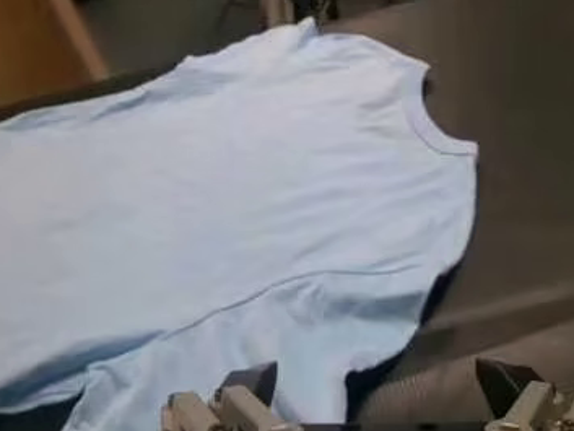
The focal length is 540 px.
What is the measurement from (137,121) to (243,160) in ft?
0.52

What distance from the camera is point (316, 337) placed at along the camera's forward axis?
0.939ft

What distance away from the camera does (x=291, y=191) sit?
409 mm

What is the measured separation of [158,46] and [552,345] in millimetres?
3413

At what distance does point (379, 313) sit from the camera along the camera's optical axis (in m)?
0.29

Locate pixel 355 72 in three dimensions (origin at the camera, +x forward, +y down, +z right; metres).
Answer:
(0.543, -0.143, 0.070)

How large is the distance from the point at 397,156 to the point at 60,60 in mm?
1938

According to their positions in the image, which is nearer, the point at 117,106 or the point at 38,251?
the point at 38,251

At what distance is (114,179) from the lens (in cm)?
48.5

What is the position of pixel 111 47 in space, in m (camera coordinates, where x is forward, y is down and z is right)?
(3.549, -1.037, -1.078)

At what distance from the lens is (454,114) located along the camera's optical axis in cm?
44.3

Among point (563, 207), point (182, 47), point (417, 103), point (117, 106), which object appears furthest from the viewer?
point (182, 47)

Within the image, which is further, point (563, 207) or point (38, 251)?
point (38, 251)

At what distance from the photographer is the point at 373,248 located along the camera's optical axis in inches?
13.29

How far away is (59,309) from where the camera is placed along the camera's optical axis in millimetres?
369

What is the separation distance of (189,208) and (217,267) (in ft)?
0.26

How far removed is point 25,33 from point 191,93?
65.13 inches

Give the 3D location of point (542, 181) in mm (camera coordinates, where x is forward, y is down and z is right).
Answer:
(350, -24, 175)

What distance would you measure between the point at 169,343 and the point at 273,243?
0.10m

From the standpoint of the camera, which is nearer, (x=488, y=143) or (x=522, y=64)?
(x=488, y=143)

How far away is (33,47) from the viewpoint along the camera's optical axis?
199.8 centimetres

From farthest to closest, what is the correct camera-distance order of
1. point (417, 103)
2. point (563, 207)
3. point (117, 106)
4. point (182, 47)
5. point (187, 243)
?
point (182, 47) → point (117, 106) → point (417, 103) → point (187, 243) → point (563, 207)

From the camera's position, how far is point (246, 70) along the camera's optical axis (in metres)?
0.60
